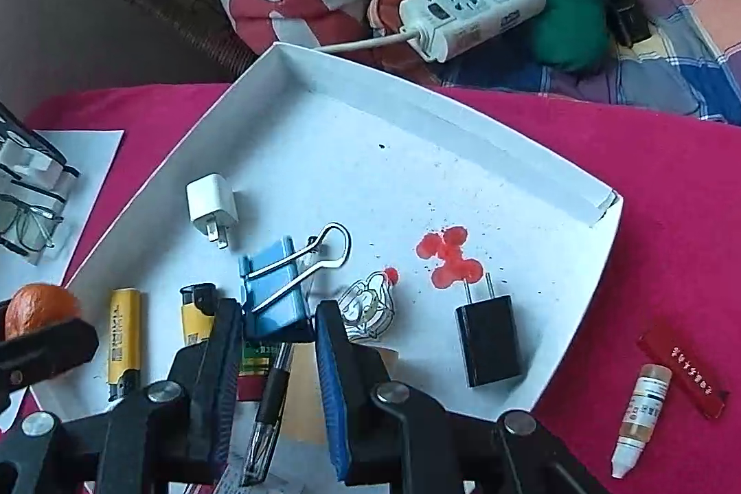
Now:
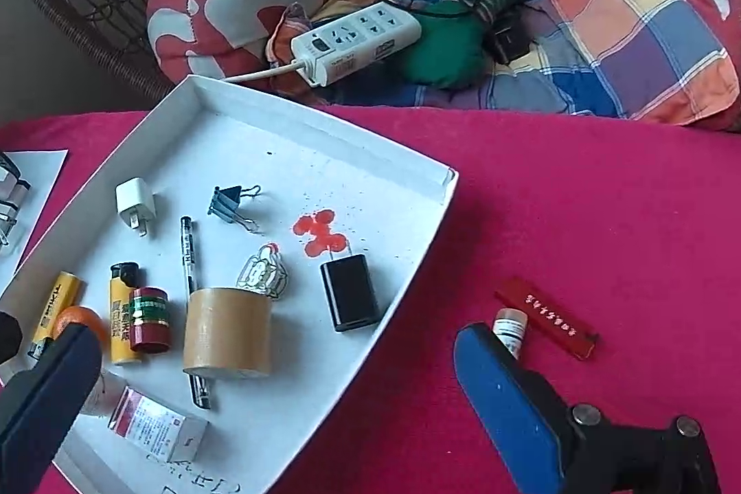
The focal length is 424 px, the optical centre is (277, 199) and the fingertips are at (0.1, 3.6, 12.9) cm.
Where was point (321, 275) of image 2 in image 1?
[456, 318]
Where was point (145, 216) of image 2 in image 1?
[225, 222]
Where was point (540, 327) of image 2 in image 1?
[681, 385]
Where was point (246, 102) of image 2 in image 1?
[350, 78]
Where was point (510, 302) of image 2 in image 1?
[657, 357]
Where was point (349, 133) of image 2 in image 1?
[487, 130]
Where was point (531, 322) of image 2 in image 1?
[674, 379]
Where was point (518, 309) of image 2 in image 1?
[664, 365]
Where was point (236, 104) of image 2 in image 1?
[336, 81]
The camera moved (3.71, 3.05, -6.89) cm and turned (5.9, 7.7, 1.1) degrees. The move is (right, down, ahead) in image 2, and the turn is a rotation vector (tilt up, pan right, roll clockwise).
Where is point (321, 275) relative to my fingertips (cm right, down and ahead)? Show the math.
Match in image 1: (456, 318)
Lens distortion: too large to triangulate
Depth ≈ 26.3 cm
Right of the camera = (x - centre x) · depth / focal length = (321 - 277) · 26.3 / 424 = 2.7 cm
Down from the camera = (y - centre y) · depth / focal length = (275 - 199) · 26.3 / 424 = 4.7 cm
Offset = (right, down, depth) - fingertips = (2.7, 4.7, 26.3) - (0.1, 3.6, 12.9) = (2.6, 1.1, 13.4) cm
Would closing now pinch that exact spot? no
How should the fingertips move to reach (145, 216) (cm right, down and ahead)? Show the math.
Match in image 1: (225, 222)
Lens distortion: small
Corrected for the turn = (225, 222) rotated by (-5.9, -7.7, -1.1) degrees = (166, 269)
Shift in y = 269 - 216 = 53 px
Pixels from centre = 269 - 199 = 70 px
Depth = (focal length · move down - pixels from centre · move ahead) / shift = (424 · 3.05 - 70 · (-6.89)) / 53 = (1293.2 - (-482.3)) / 53 = 1775.5 / 53 = 33.5 cm
Right of the camera ≈ -10.7 cm
Down from the camera ≈ 1.3 cm
Offset = (right, down, depth) - fingertips = (-10.7, 1.3, 33.5) - (0.1, 3.6, 12.9) = (-10.8, -2.3, 20.6) cm
Would closing now pinch that exact spot? no
